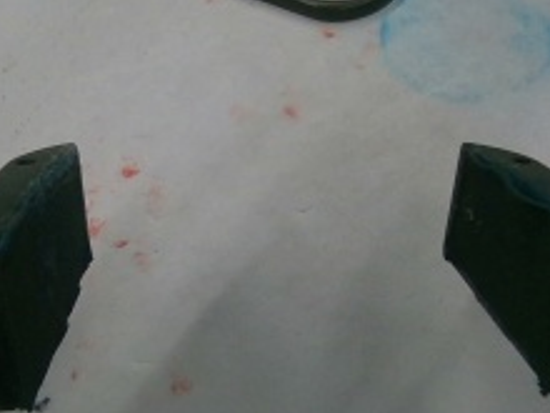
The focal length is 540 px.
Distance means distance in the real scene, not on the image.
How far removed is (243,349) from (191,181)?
46mm

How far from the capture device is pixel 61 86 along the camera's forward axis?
0.526 feet

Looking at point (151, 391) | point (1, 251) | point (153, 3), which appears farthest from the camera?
point (153, 3)

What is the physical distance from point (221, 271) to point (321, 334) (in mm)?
27

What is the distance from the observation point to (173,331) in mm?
119

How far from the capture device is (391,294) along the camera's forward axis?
0.387ft

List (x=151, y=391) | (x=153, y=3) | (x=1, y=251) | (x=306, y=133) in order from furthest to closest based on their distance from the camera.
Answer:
(x=153, y=3), (x=306, y=133), (x=151, y=391), (x=1, y=251)

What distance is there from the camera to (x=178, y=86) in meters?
0.154

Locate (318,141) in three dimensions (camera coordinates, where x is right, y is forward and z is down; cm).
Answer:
(1.1, 13.9, -1.6)

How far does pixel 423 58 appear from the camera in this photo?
14.8 centimetres

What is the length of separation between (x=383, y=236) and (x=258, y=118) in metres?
0.046

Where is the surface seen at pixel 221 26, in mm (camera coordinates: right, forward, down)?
(-16, 164, -54)

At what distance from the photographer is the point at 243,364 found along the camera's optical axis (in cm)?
11.4

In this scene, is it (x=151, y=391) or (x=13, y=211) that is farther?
(x=151, y=391)

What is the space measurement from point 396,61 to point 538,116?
0.038 m

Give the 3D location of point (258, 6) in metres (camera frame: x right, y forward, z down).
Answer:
(-0.005, 0.166, -0.061)

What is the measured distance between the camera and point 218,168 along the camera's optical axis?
5.47 inches

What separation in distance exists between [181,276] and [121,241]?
1.9 centimetres

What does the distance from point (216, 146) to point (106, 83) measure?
1.70 inches

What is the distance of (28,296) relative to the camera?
8.1cm

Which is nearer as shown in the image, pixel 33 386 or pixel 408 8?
pixel 33 386

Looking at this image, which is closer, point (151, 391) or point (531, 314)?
point (531, 314)

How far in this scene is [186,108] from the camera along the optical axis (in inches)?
5.90
